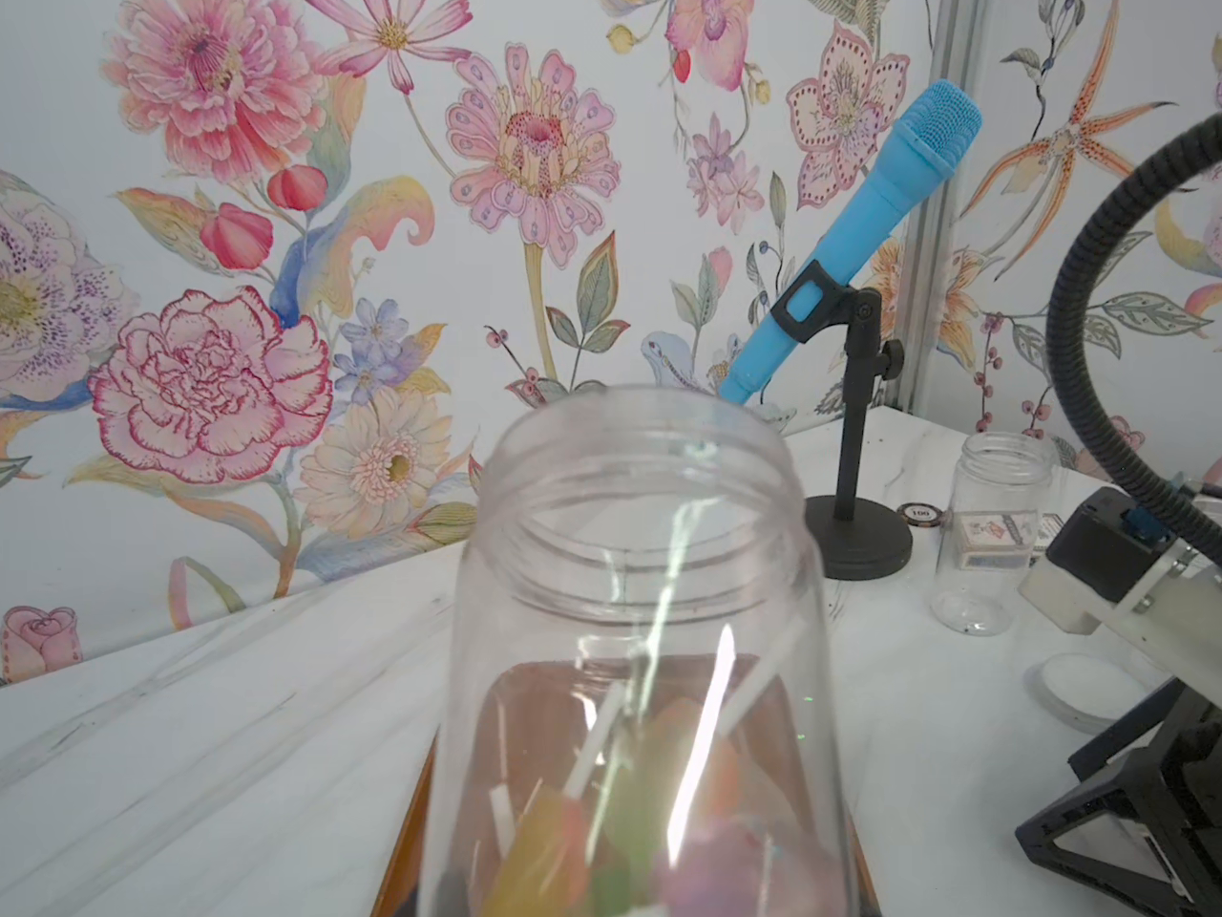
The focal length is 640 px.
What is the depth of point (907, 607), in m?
0.47
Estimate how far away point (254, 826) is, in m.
0.34
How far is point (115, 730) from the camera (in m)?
0.41
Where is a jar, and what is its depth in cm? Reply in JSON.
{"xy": [1004, 464], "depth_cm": 39.6}
